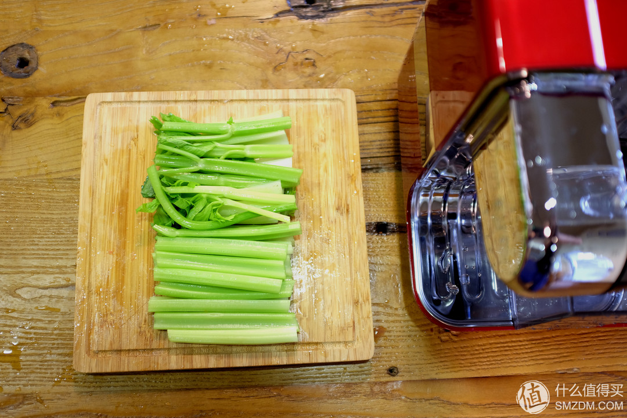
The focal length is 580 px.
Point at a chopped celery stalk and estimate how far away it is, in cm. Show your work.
Position in the image: (236, 231)
Edges: (157, 231), (300, 230)
Size in pixels = √((300 - 157)² + (231 - 230)²) = 143 px
Actual size ≈ 14.1 cm
Depth = focal length · actual size / size in pixels = 580 · 14.1 / 143 = 57.2 cm
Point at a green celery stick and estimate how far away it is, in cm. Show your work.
Position in the image: (233, 168)
Edges: (155, 158), (299, 175)
Size in pixels = √((299 - 155)² + (175 - 158)²) = 145 px
Actual size ≈ 14.7 cm
Depth = focal length · actual size / size in pixels = 580 · 14.7 / 145 = 58.8 cm
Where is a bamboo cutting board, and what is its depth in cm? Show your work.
Position in the image: (134, 237)
Edges: (79, 247), (362, 219)
Size in pixels = √((362 - 79)² + (247 - 219)²) = 284 px
Actual size ≈ 29.2 cm
Depth = focal length · actual size / size in pixels = 580 · 29.2 / 284 = 59.6 cm
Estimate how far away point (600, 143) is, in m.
0.41
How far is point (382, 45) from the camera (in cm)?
65.7
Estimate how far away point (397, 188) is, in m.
0.63
